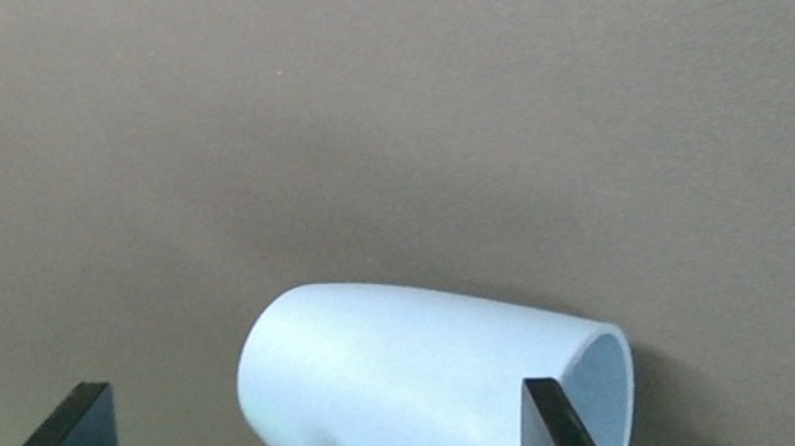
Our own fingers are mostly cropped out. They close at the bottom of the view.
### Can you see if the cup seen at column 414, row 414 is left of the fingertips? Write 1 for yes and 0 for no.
0

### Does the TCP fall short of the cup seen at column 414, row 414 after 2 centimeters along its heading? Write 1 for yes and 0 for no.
0

